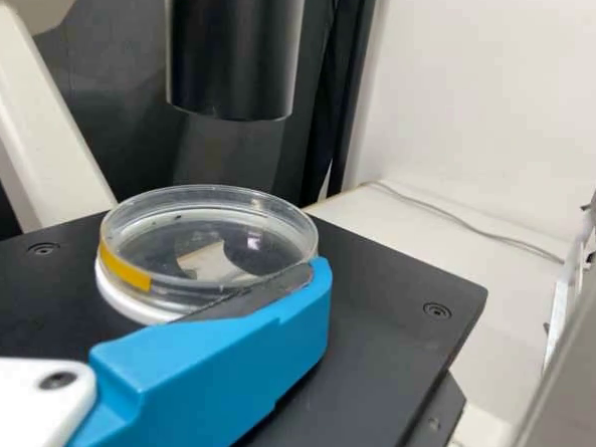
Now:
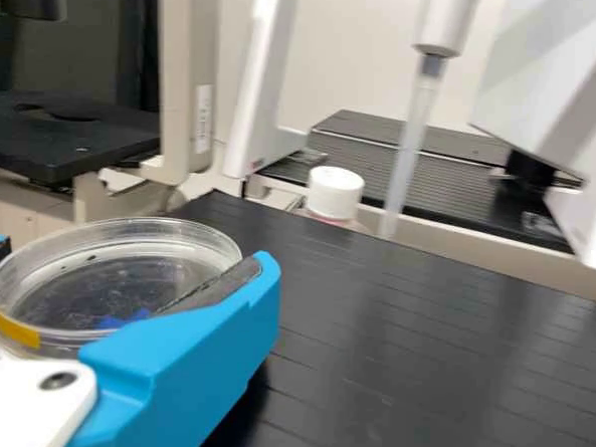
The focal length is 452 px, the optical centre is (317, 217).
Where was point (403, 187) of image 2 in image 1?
out of view
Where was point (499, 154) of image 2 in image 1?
out of view
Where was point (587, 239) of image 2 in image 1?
out of view
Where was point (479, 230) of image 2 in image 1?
out of view
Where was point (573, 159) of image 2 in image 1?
out of view
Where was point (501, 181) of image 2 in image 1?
out of view
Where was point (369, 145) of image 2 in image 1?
out of view
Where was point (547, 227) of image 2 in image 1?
out of view
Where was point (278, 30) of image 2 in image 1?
out of view
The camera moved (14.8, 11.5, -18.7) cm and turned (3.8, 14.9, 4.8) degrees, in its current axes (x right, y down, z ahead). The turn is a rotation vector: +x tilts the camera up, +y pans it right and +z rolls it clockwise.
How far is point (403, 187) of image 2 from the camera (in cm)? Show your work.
Match in image 1: out of view, so can't triangulate
Depth ≈ 36.7 cm
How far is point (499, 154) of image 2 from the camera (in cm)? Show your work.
Match in image 1: out of view, so can't triangulate
Depth ≈ 67.5 cm
